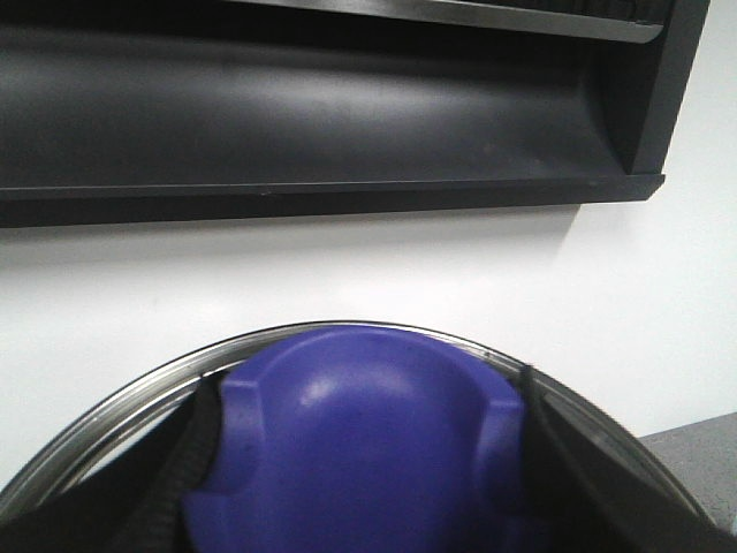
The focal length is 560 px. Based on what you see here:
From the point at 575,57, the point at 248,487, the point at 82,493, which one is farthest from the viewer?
the point at 575,57

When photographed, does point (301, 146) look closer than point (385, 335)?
No

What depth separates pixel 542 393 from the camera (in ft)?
0.319

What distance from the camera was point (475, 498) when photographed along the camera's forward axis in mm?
93

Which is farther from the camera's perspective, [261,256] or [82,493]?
[261,256]

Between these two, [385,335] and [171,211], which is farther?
[171,211]

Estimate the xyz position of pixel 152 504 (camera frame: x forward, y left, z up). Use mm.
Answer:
(66, 25, -29)

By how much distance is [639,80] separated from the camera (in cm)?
42.5

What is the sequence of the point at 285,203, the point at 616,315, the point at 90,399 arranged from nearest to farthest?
the point at 285,203 < the point at 90,399 < the point at 616,315

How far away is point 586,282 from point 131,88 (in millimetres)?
437

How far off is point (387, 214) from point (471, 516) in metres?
0.369

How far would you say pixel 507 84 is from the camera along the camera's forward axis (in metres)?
0.434

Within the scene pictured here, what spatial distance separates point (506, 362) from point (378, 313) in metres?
0.283

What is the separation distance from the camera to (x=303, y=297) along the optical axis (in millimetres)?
447

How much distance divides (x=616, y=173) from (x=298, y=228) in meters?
0.255

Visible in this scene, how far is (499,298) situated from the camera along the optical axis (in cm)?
52.4

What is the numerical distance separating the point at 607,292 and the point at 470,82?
0.278 metres

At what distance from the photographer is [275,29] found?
36.1cm

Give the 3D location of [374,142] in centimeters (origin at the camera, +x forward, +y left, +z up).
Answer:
(38.6, -0.4, 7.4)

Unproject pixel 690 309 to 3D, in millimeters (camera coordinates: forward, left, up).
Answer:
(626, -353, -64)

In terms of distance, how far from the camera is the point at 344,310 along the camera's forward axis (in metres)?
0.466

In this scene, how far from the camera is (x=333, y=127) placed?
37.6 cm

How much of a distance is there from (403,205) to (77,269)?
8.64 inches
